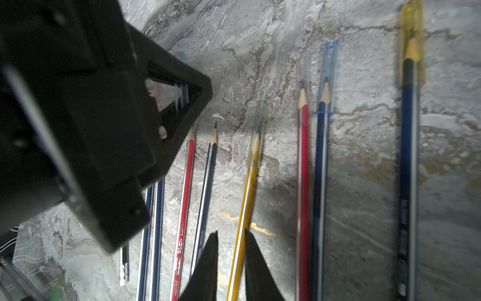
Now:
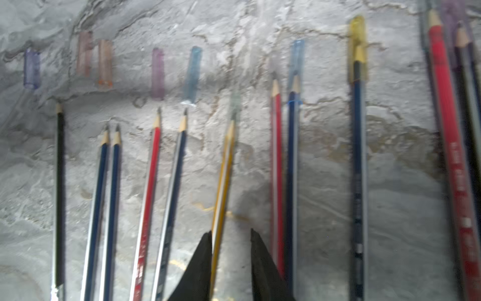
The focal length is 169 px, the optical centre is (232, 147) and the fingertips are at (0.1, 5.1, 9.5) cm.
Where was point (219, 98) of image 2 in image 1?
[246, 111]
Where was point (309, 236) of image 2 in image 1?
[339, 262]
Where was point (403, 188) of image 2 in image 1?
[476, 223]
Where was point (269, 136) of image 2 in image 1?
[296, 150]
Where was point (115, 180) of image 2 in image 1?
[161, 184]
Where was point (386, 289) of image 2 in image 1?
out of view
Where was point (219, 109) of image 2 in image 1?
[246, 121]
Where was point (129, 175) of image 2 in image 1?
[171, 180]
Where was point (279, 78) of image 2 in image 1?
[309, 86]
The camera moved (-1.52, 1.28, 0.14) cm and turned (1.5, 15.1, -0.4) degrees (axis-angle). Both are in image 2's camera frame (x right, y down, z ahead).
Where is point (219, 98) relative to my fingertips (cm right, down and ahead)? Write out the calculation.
Match in image 1: (246, 111)
Lens distortion: small
Without the rotation = (246, 111) rotated by (-1.5, -15.1, 0.4) degrees = (201, 115)
Disparity in x = 201 - 219 = -18 px
Pixels from centre = 201 - 232 = -31 px
Depth = (focal length · move right - pixels from centre · move ahead) / disparity = (169 · (-1.52) - (-31) · 0.14) / (-18) = (-256.88 - (-4.34)) / (-18) = -252.54 / (-18) = 14.0 cm
Right of the camera ≈ -1.1 cm
Down from the camera ≈ -3.8 cm
Offset = (right, down, depth) - fingertips = (-1.1, -3.8, 14.0) - (0.1, 5.1, 9.5) = (-1.2, -8.9, 4.5) cm
Would the fingertips close on that exact spot? no
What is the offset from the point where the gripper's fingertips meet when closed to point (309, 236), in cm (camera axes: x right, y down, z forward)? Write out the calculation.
Match in image 1: (339, 262)
Lens distortion: small
Without the rotation = (339, 262) rotated by (-1.5, -15.1, 0.4) degrees = (285, 255)
Disparity in x = 285 - 309 = -24 px
Pixels from centre = 285 - 232 = 53 px
Depth = (focal length · move right - pixels from centre · move ahead) / disparity = (169 · (-1.52) - 53 · 0.14) / (-24) = (-256.88 - 7.42) / (-24) = -264.3 / (-24) = 11.0 cm
Right of the camera ≈ 5.0 cm
Down from the camera ≈ 5.5 cm
Offset = (right, down, depth) - fingertips = (5.0, 5.5, 11.0) - (0.1, 5.1, 9.5) = (4.9, 0.4, 1.5) cm
Would the fingertips close on that exact spot? maybe
